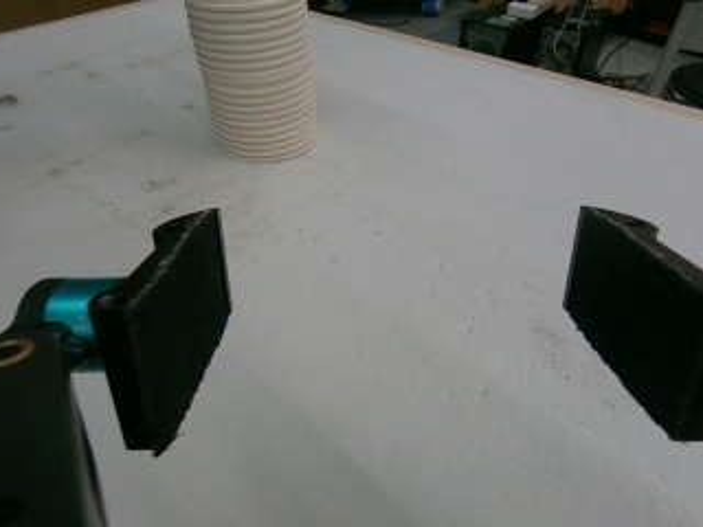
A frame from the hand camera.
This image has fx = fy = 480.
Say which is nearer to the lens: point (508, 249) or point (491, 460).

point (491, 460)

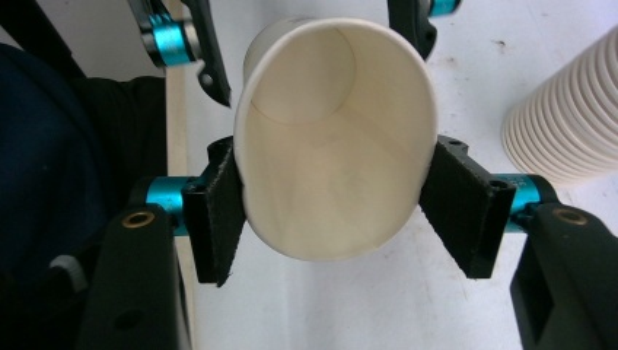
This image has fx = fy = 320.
Say which is nearer to the lens: point (382, 91) or point (149, 158).

point (382, 91)

